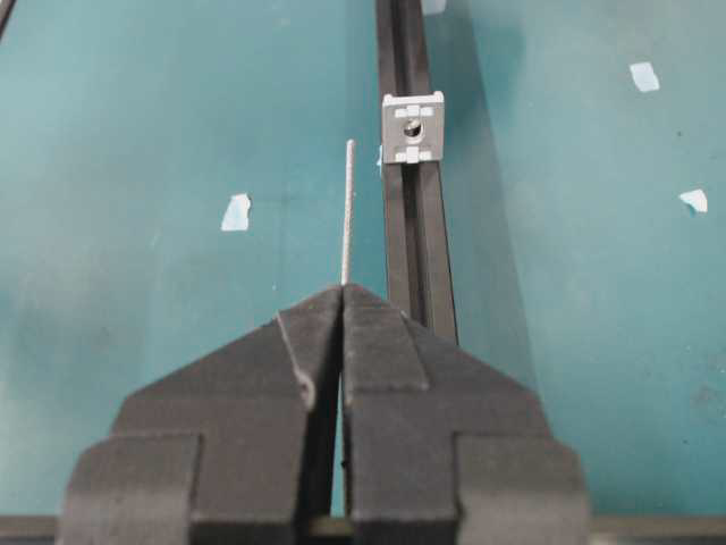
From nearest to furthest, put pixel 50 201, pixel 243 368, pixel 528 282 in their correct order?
pixel 243 368
pixel 528 282
pixel 50 201

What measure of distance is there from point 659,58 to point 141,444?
322 millimetres

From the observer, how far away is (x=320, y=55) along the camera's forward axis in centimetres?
34.4

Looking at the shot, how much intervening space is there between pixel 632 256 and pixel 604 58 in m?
0.111

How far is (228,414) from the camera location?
80mm

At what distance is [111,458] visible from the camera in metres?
0.072

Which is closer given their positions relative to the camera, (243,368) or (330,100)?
(243,368)

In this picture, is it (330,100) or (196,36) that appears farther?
(196,36)

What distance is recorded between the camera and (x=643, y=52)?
0.333 m

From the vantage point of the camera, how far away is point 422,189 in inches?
9.64

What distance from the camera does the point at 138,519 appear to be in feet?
0.221

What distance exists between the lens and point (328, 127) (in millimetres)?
317

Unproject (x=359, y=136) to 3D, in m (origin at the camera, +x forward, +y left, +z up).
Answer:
(0.312, 0.000, 0.062)

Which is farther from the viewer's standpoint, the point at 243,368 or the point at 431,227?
the point at 431,227

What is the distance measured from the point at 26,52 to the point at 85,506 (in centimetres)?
34.5

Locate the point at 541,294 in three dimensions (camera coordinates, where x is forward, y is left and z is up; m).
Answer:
(0.263, -0.065, -0.004)

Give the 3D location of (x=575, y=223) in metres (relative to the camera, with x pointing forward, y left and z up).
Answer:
(0.280, -0.083, 0.023)

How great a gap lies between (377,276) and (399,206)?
0.126 ft

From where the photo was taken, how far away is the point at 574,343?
0.824ft

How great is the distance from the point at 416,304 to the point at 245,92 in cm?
15.8

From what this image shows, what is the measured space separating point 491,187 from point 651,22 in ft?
0.429

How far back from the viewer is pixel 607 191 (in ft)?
0.945

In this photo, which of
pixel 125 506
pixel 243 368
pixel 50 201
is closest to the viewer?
pixel 125 506
